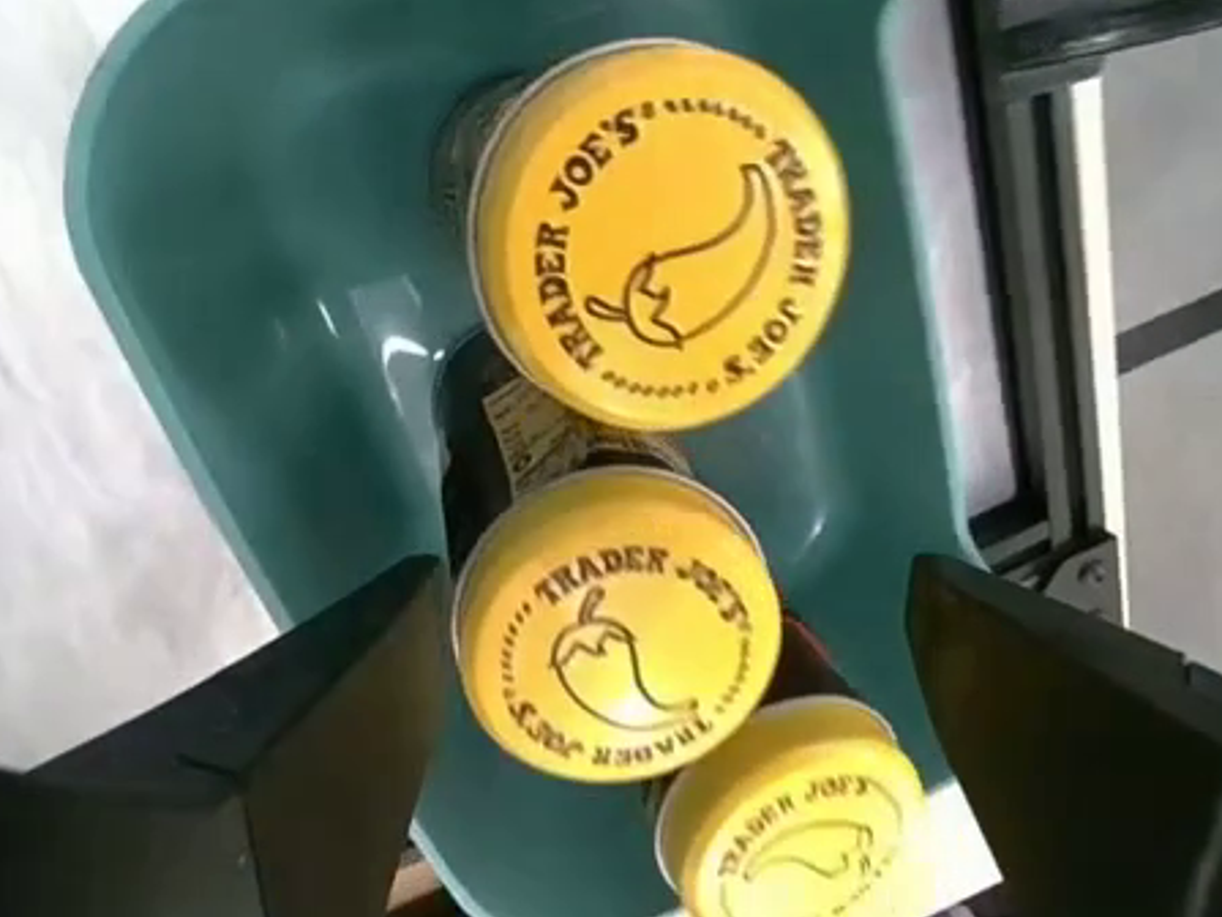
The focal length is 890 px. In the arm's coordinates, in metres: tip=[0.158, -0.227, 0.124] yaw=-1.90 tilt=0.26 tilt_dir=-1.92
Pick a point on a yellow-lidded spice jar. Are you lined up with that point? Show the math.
Yellow-lidded spice jar: pixel (615, 588)
Spot straight below the gripper: (648, 538)
Offset right in the image ≈ -0.005 m
Offset up in the image ≈ -0.007 m
Image right, in the arm's axes = (cos(yaw), sin(yaw)) = (cos(-1.90), sin(-1.90)) = (-0.323, -0.946)
Image up, in the arm's axes = (-sin(yaw), cos(yaw)) = (0.946, -0.323)
Move = offset right × image right + offset up × image up = -0.005 × (-0.323, -0.946) + (-0.007) × (0.946, -0.323) = (-0.005, 0.007) m
Target = tip + move = (0.158, -0.227) + (-0.005, 0.007) = (0.153, -0.220) m
Length of the move = √((-0.005)² + 0.007²) = 0.009 m
Lined up (within 0.02 m)? 0.009 < 0.02, so yes
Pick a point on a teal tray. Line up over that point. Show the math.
Teal tray: pixel (268, 246)
Spot straight below the gripper: (648, 538)
Offset right in the image ≈ -0.054 m
Offset up in the image ≈ 0.026 m
Image right, in the arm's axes = (cos(yaw), sin(yaw)) = (cos(-1.90), sin(-1.90)) = (-0.323, -0.946)
Image up, in the arm's axes = (-sin(yaw), cos(yaw)) = (0.946, -0.323)
Move = offset right × image right + offset up × image up = -0.054 × (-0.323, -0.946) + 0.026 × (0.946, -0.323) = (0.042, 0.043) m
Target = tip + move = (0.158, -0.227) + (0.042, 0.043) = (0.200, -0.184) m
Length of the move = √(0.042² + 0.043²) = 0.060 m
Lined up already (within 0.02 m)? 0.060 ≥ 0.02, so no
